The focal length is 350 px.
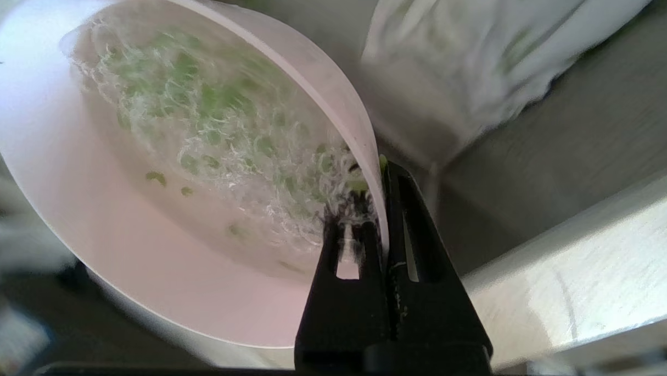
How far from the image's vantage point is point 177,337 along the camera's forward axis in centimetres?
48.7

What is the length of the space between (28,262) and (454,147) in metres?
0.55

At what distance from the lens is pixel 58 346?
1.348 ft

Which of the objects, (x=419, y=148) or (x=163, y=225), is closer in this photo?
(x=163, y=225)

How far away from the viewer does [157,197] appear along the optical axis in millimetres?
177

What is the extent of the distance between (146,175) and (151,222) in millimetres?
23

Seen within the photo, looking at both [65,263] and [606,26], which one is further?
[65,263]

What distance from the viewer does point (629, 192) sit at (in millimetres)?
228

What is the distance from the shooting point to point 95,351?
16.58 inches

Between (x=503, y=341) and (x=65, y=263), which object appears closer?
(x=503, y=341)

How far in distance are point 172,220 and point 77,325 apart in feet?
1.22

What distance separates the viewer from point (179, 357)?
0.47 metres

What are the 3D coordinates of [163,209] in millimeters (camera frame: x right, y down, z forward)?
(-85, 11, 179)

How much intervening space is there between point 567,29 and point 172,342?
598 millimetres

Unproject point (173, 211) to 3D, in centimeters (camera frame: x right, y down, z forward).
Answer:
(-8.1, 1.2, 18.0)

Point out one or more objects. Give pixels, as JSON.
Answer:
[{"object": "pale pink bowl", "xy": [99, 208]}]

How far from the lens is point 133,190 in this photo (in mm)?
173

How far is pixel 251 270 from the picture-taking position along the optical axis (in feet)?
0.59
